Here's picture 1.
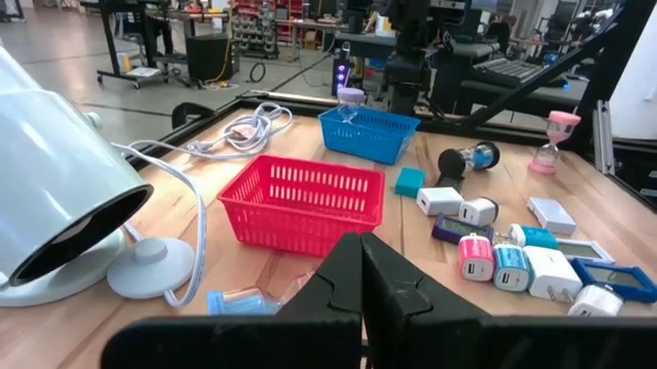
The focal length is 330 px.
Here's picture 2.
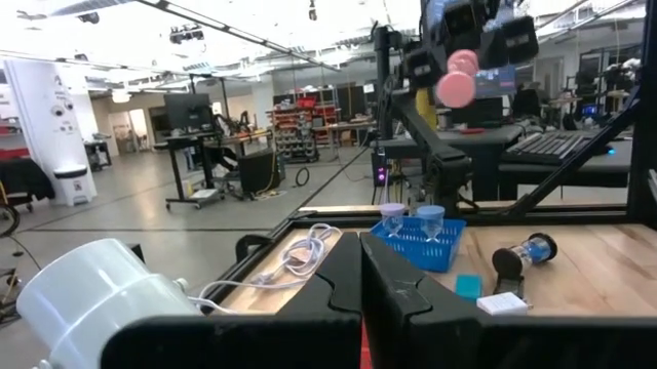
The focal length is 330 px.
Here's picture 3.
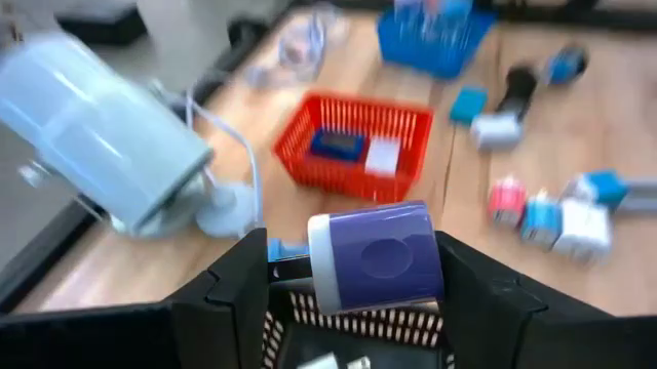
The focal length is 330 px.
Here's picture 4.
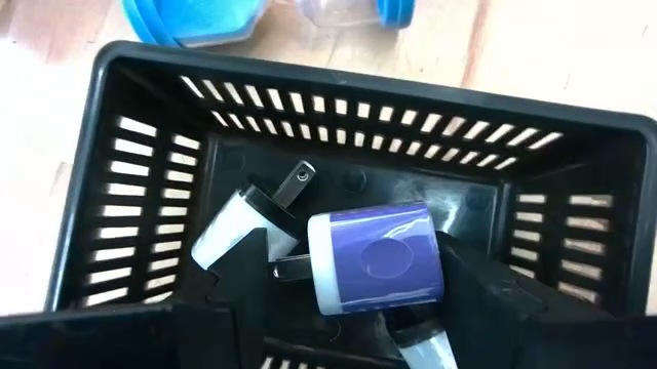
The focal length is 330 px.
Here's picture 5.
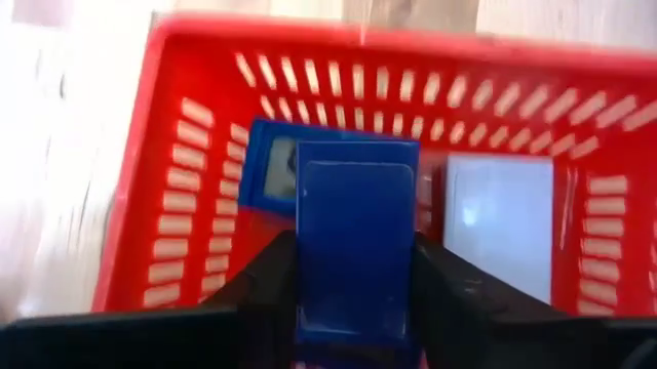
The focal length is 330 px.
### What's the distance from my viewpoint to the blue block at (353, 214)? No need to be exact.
Approximately 9 cm

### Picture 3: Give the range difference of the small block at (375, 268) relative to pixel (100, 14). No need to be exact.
Approximately -231 cm

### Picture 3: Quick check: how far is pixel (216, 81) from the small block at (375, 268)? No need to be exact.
Approximately 49 cm

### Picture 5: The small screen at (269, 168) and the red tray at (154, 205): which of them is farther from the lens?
The small screen

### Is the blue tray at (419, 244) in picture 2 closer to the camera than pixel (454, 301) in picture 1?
No

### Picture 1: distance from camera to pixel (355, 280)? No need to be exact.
Approximately 7 cm

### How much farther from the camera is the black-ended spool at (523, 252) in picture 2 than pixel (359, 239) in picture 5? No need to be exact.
42 cm

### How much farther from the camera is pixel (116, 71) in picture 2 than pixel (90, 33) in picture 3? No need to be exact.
261 cm

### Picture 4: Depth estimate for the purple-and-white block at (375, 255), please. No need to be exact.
Approximately 9 cm

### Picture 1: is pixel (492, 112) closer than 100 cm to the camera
Yes

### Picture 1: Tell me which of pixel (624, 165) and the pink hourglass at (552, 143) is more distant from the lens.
Pixel (624, 165)

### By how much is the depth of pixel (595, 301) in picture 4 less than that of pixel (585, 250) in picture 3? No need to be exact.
20 cm

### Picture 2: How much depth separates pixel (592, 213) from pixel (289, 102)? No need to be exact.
Approximately 468 cm

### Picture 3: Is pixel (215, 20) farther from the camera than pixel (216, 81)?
Yes

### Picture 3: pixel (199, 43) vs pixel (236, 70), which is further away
Pixel (199, 43)

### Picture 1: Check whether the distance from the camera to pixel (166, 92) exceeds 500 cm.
No

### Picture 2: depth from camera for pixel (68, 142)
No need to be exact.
Approximately 460 cm

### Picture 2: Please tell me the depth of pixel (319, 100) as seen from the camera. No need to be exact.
Approximately 532 cm

